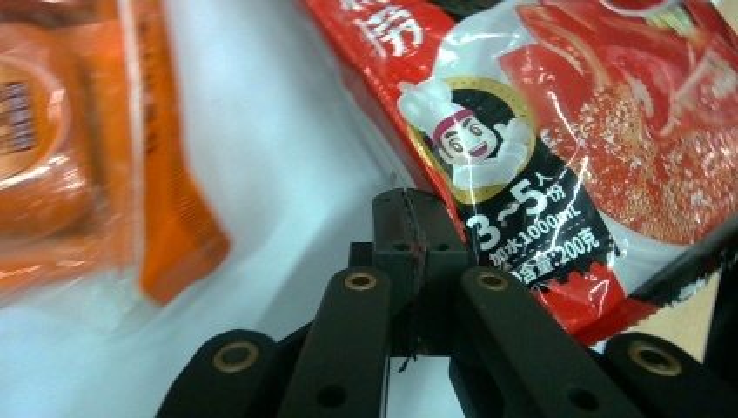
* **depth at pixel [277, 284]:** 0.113 m
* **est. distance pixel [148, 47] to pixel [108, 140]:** 0.028 m
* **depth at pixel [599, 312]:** 0.094 m
